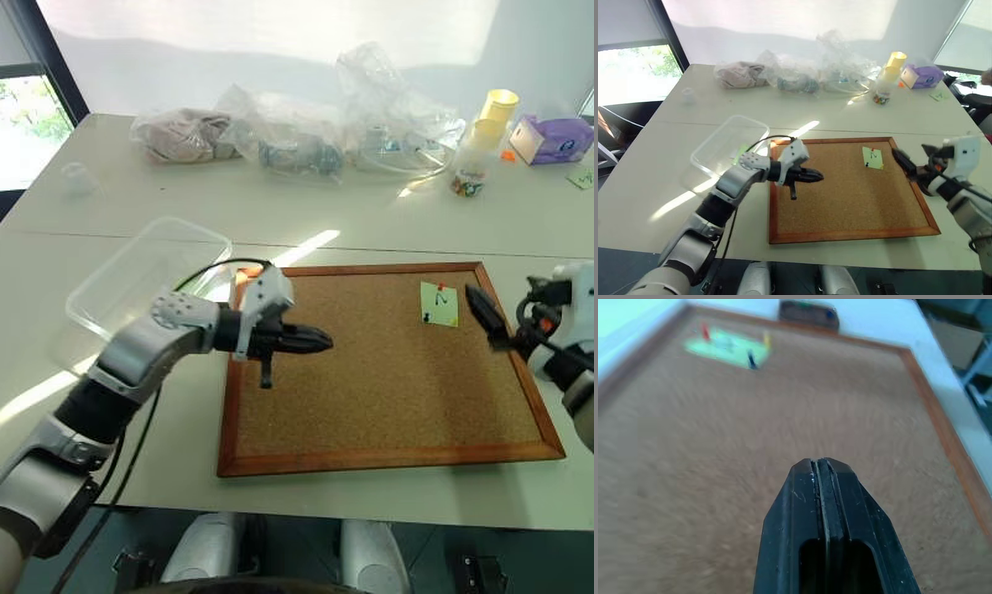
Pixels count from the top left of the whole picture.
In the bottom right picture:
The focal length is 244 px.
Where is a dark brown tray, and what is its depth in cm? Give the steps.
Pixel: (807, 309)
Endpoints: (779, 308), (838, 320)
Span in the image = √((838 − 779)² + (320 − 308)²) = 60 px
True span ≈ 9.5 cm
Depth = focal length × true span / span in the image = 244 × 9.5 / 60 = 38.6 cm
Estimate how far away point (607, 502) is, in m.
0.133
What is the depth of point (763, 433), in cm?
19.2
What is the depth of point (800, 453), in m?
0.188
